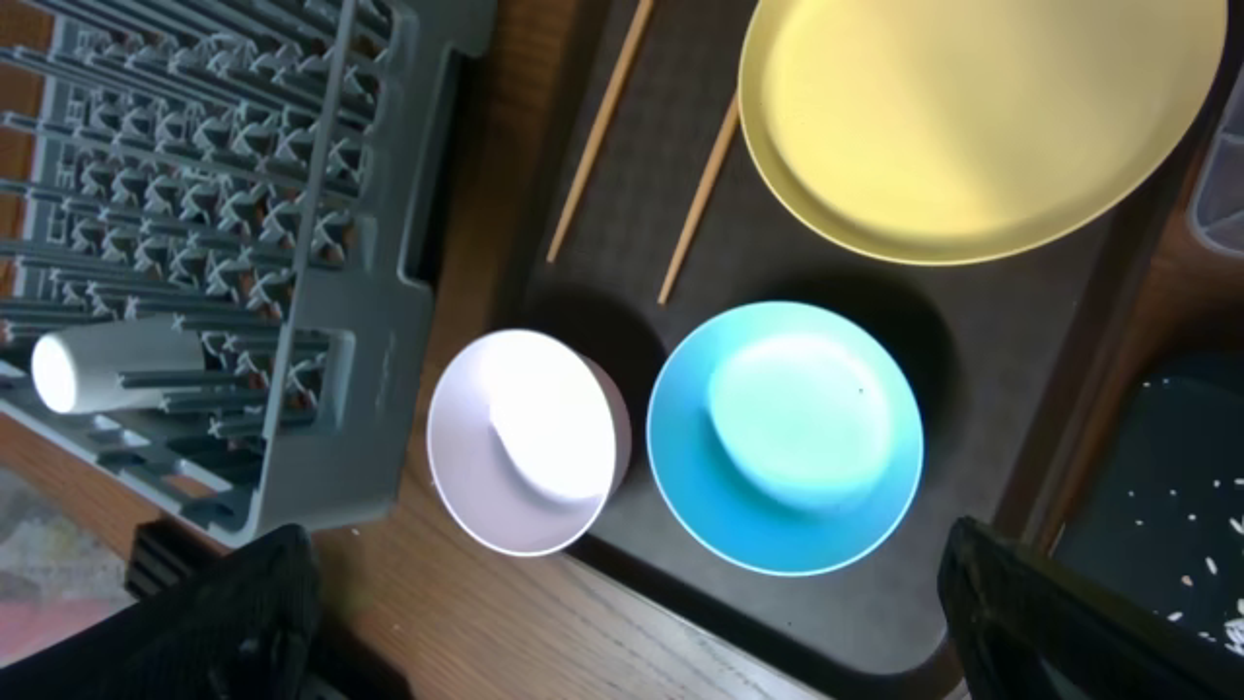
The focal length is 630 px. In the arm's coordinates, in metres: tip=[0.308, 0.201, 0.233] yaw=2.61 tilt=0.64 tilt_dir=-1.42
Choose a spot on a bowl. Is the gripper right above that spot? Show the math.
Bowl: at (784, 415)
Where the gripper would land: (826, 443)
Gap right in the image: about -0.020 m
Gap up in the image: about 0.013 m
Image right, in the arm's axes = (cos(yaw), sin(yaw)) = (cos(2.61), sin(2.61)) = (-0.862, 0.507)
Image up, in the arm's axes = (-sin(yaw), cos(yaw)) = (-0.507, -0.862)
Move = gap right * image right + gap up * image up = -0.020 * (-0.862, 0.507) + 0.013 * (-0.507, -0.862) = (0.011, -0.021) m
Goal = tip + move = (0.308, 0.201) + (0.011, -0.021) = (0.319, 0.180) m
Length of the move = sqrt(0.011^2 + (-0.021)^2) = 0.024 m
Lined up (within 0.02 m)? 0.024 >= 0.02, so no
